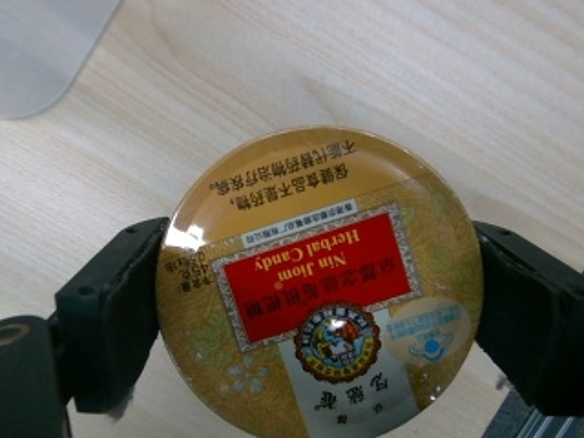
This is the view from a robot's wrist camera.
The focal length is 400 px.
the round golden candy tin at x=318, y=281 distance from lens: 7 centimeters
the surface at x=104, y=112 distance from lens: 16 centimeters
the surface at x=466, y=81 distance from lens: 17 centimeters
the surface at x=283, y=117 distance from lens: 16 centimeters
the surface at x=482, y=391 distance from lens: 17 centimeters
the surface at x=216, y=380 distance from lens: 7 centimeters
